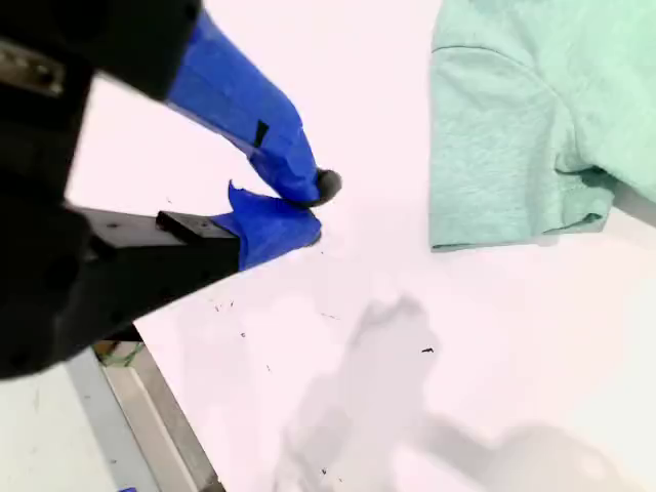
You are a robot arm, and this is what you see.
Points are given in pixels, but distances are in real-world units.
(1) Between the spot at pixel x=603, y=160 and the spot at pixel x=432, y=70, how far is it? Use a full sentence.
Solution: The straight-line distance between the spot at pixel x=432, y=70 and the spot at pixel x=603, y=160 is 86 mm.
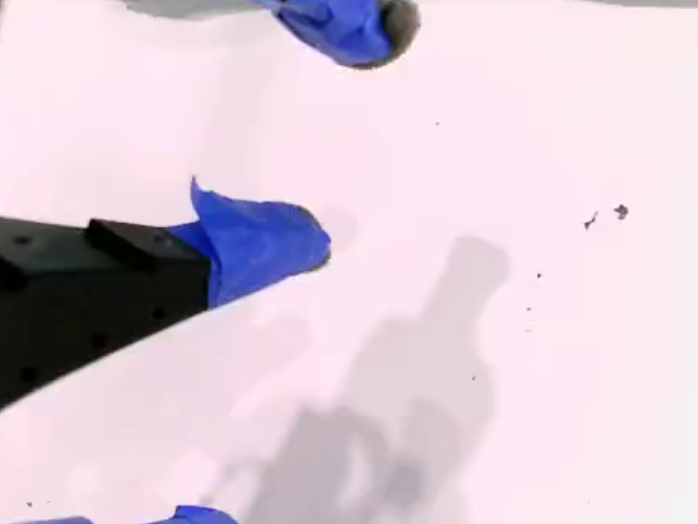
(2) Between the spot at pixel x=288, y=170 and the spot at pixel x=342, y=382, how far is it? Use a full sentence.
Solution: The straight-line distance between the spot at pixel x=342, y=382 and the spot at pixel x=288, y=170 is 71 mm.
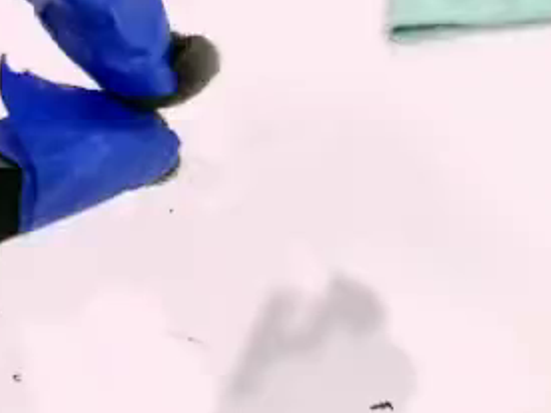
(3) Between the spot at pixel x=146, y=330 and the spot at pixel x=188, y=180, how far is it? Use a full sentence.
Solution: The straight-line distance between the spot at pixel x=188, y=180 and the spot at pixel x=146, y=330 is 40 mm.
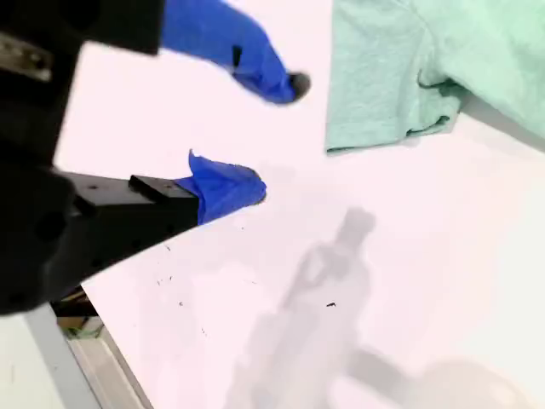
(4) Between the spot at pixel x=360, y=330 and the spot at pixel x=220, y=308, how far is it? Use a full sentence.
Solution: The straight-line distance between the spot at pixel x=220, y=308 and the spot at pixel x=360, y=330 is 92 mm.
